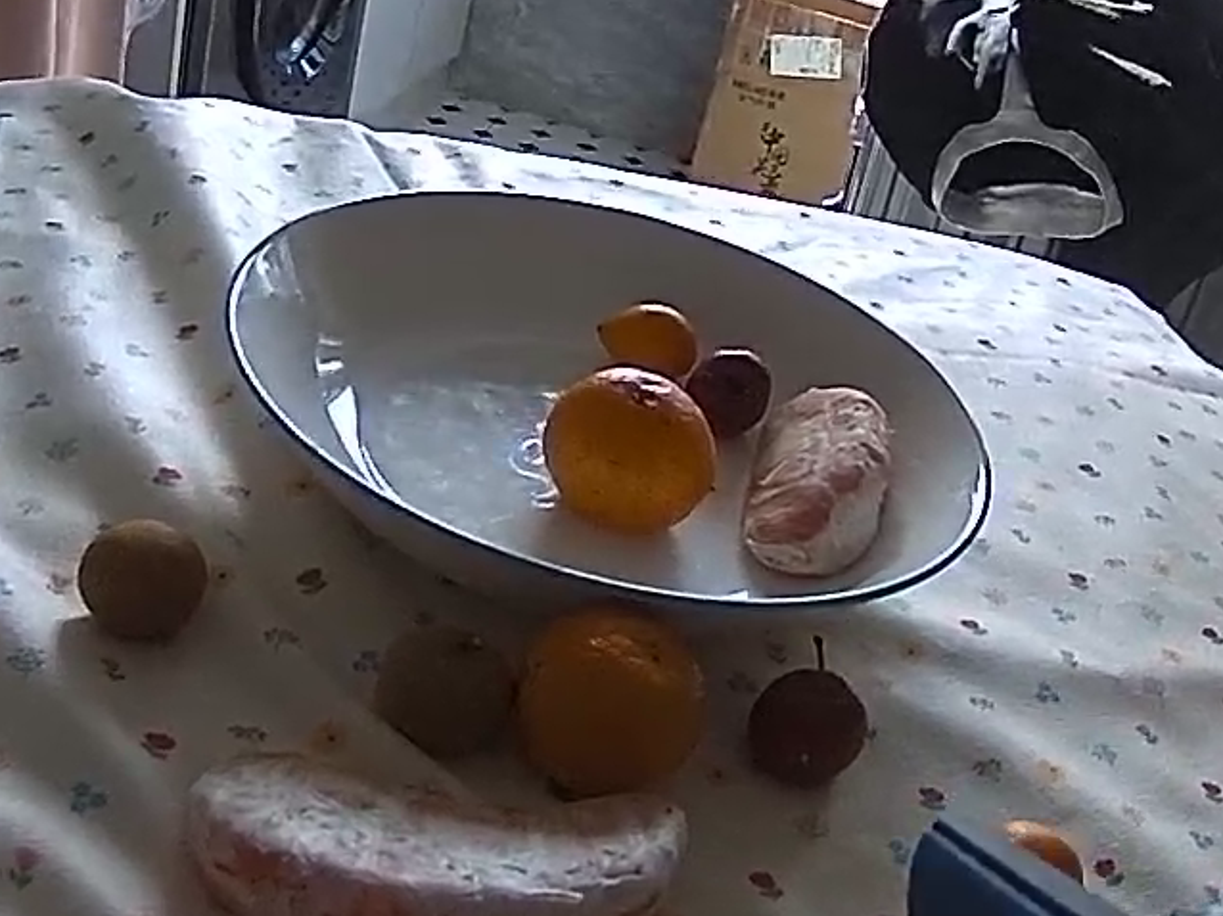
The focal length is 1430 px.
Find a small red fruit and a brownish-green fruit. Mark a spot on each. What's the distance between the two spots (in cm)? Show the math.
Small red fruit: pixel (804, 729), depth ≈ 29.9 cm
Brownish-green fruit: pixel (445, 690), depth ≈ 28.4 cm
Difference across the image ≈ 7.8 cm
Depth difference = 29.9 - 28.4 = 1.5 cm
Distance = √(difference across the image² + depth difference²) = √(7.8² + 1.5²) = 7.9 cm
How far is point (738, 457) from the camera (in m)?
0.406
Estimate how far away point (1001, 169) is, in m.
1.246
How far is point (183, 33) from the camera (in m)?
1.678
